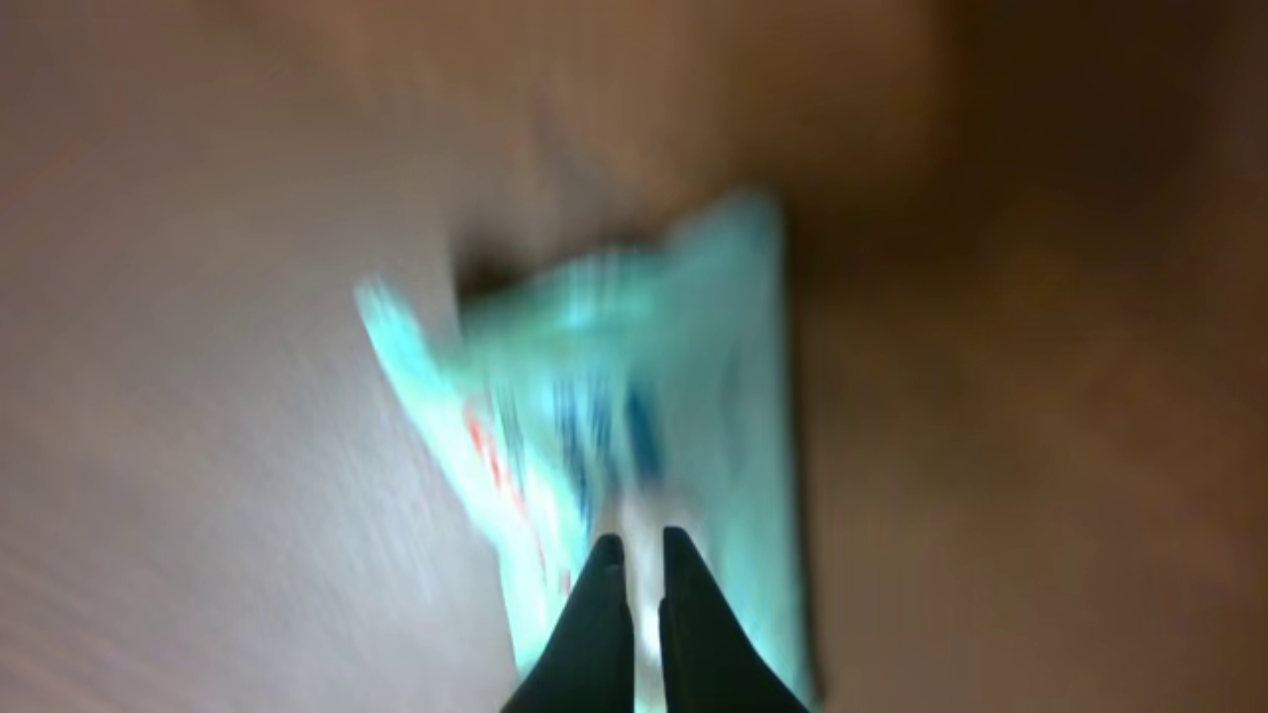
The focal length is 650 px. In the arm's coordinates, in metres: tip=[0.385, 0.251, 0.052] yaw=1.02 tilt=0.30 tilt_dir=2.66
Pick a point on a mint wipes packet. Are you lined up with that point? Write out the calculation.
Mint wipes packet: pixel (605, 387)
Spot straight below the gripper: (634, 467)
Error right in the picture ≈ -0.007 m
Error up in the picture ≈ 0.019 m
Picture right, in the arm's axes = (cos(yaw), sin(yaw)) = (cos(1.02), sin(1.02)) = (0.523, 0.852)
Picture up, in the arm's axes = (-sin(yaw), cos(yaw)) = (-0.852, 0.523)
Move = error right × picture right + error up × picture up = -0.007 × (0.523, 0.852) + 0.019 × (-0.852, 0.523) = (-0.020, 0.004) m
Target = tip + move = (0.385, 0.251) + (-0.020, 0.004) = (0.365, 0.255) m
Distance to move = √((-0.020)² + 0.004²) = 0.02040 m
Lined up (within 0.02 m)? 0.02040 ≥ 0.02, so no
